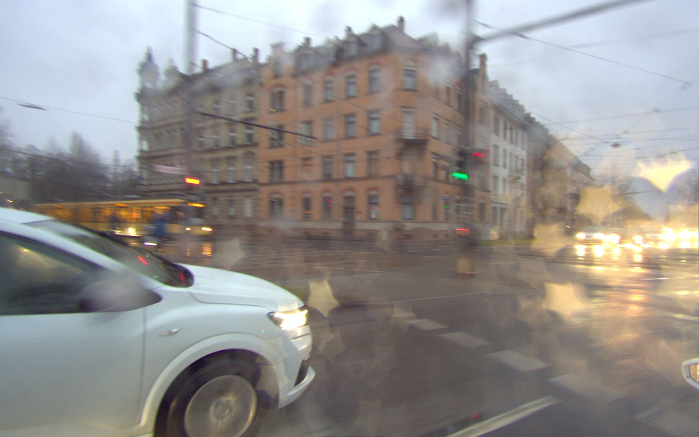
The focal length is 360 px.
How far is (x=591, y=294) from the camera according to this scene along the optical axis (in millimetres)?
7002

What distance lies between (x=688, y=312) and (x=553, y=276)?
10.8 ft

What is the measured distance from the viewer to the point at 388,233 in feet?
96.5

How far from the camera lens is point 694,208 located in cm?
3424

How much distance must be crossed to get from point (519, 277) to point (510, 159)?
4413cm

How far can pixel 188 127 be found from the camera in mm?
15069

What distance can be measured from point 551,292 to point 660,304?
1.66 meters

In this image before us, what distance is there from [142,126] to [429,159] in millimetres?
38580

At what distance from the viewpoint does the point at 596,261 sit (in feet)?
44.7

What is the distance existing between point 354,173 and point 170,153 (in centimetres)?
2667

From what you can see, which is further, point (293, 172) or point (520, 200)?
point (520, 200)

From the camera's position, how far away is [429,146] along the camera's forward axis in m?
30.8

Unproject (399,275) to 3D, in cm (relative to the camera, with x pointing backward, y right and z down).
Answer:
(-859, 114, 125)

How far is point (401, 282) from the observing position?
25.9 feet

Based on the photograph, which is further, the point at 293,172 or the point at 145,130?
the point at 145,130

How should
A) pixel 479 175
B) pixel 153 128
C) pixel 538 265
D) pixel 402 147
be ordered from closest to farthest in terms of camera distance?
pixel 538 265, pixel 402 147, pixel 479 175, pixel 153 128

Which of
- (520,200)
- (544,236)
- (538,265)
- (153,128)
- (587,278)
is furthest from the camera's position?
(520,200)

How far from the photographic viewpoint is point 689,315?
5623 millimetres

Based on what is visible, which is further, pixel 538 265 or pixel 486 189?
pixel 486 189

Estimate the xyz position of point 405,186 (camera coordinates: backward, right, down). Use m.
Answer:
(-29.59, 4.40, -2.73)

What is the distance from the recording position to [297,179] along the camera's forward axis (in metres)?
34.3

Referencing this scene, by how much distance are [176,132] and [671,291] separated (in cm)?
4793

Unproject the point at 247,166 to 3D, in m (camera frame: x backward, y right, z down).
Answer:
(-38.24, -11.21, -5.59)
